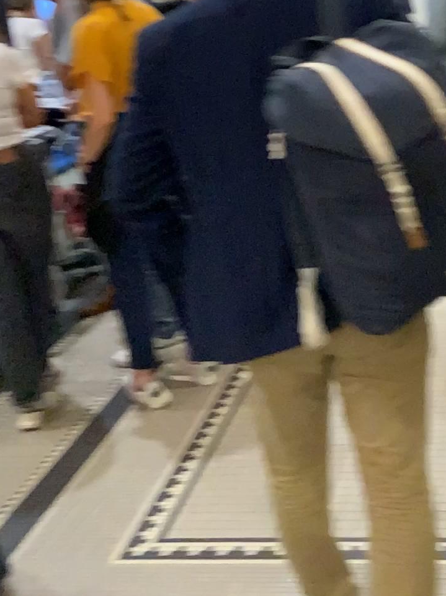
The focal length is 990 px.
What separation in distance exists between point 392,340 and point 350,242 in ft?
0.97

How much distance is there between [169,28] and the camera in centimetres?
176

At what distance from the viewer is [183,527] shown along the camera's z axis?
291 cm

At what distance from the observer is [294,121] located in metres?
1.50

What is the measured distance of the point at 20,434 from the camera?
3.71m

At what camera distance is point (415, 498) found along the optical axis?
6.25ft

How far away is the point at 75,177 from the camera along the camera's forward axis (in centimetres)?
370

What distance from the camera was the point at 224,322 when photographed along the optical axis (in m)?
1.79

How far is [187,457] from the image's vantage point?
10.9 feet

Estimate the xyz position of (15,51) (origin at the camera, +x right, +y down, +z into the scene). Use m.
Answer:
(-0.72, -0.85, 3.43)

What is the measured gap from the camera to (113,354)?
438cm

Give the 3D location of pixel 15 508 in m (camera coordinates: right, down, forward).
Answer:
(-0.63, 0.63, 3.15)

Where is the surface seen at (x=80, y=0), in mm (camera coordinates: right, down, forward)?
(-554, -1154, 3815)
